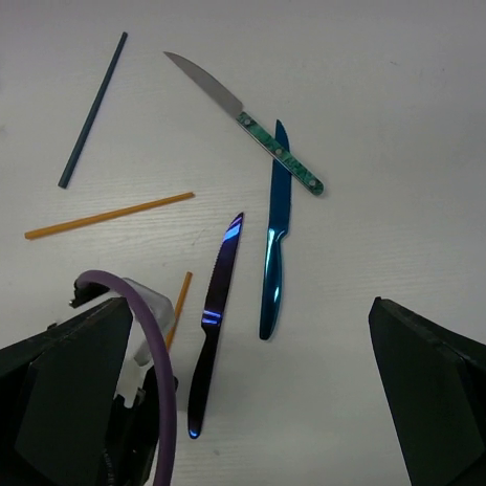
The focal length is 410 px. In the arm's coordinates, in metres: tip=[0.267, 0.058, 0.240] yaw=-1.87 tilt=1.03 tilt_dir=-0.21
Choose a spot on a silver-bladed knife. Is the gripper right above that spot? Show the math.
Silver-bladed knife: pixel (216, 91)
Going straight down, the gripper lands at: (291, 313)
Error right in the image: about -0.070 m
Error up in the image: about 0.227 m
Image right, in the arm's axes = (cos(yaw), sin(yaw)) = (cos(-1.87), sin(-1.87)) = (-0.295, -0.956)
Image up, in the arm's axes = (-sin(yaw), cos(yaw)) = (0.956, -0.295)
Move = error right * image right + error up * image up = -0.070 * (-0.295, -0.956) + 0.227 * (0.956, -0.295) = (0.238, 0.000) m
Goal = tip + move = (0.267, 0.058) + (0.238, 0.000) = (0.505, 0.058) m
Distance to move = sqrt(0.238^2 + 0.000^2) = 0.238 m
Lined up (within 0.02 m)? 0.238 >= 0.02, so no
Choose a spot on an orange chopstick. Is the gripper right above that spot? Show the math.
Orange chopstick: pixel (88, 220)
Going straight down, the gripper lands at: (291, 313)
Error right in the image: about -0.206 m
Error up in the image: about 0.098 m
Image right, in the arm's axes = (cos(yaw), sin(yaw)) = (cos(-1.87), sin(-1.87)) = (-0.295, -0.956)
Image up, in the arm's axes = (-sin(yaw), cos(yaw)) = (0.956, -0.295)
Move = error right * image right + error up * image up = -0.206 * (-0.295, -0.956) + 0.098 * (0.956, -0.295) = (0.154, 0.168) m
Goal = tip + move = (0.267, 0.058) + (0.154, 0.168) = (0.421, 0.226) m
Distance to move = sqrt(0.154^2 + 0.168^2) = 0.228 m
Lined up (within 0.02 m)? 0.228 >= 0.02, so no
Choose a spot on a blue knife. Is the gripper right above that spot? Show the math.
Blue knife: pixel (282, 178)
Going straight down, the gripper lands at: (291, 313)
Error right in the image: about -0.004 m
Error up in the image: about 0.129 m
Image right, in the arm's axes = (cos(yaw), sin(yaw)) = (cos(-1.87), sin(-1.87)) = (-0.295, -0.956)
Image up, in the arm's axes = (-sin(yaw), cos(yaw)) = (0.956, -0.295)
Move = error right * image right + error up * image up = -0.004 * (-0.295, -0.956) + 0.129 * (0.956, -0.295) = (0.125, -0.034) m
Goal = tip + move = (0.267, 0.058) + (0.125, -0.034) = (0.392, 0.024) m
Distance to move = sqrt(0.125^2 + (-0.034)^2) = 0.130 m
Lined up (within 0.02 m)? 0.130 >= 0.02, so no
